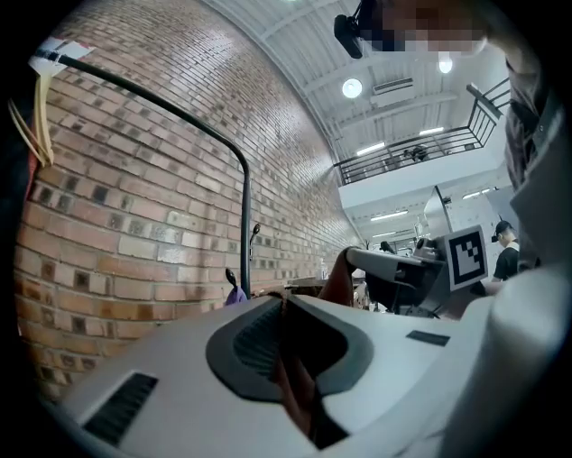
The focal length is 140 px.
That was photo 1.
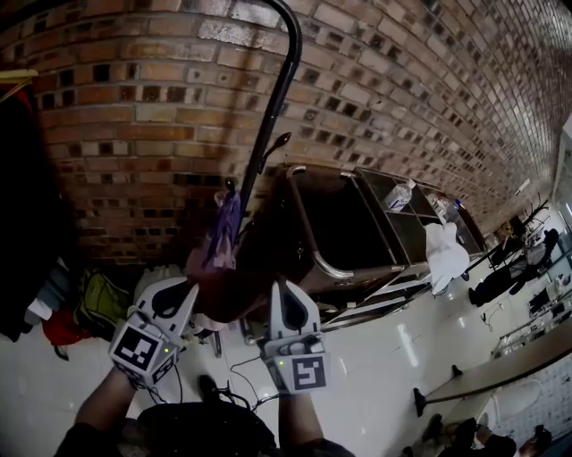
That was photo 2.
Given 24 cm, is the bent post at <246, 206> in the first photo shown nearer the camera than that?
No.
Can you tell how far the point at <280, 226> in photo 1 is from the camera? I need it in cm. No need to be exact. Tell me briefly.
About 89 cm.
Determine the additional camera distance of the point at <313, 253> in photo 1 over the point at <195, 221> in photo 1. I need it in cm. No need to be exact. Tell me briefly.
Something like 80 cm.
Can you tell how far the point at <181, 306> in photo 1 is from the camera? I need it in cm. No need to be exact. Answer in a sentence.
It's 34 cm away.
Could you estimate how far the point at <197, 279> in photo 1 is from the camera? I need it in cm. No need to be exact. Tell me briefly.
Around 41 cm.
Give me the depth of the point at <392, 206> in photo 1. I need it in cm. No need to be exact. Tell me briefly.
Maybe 321 cm.
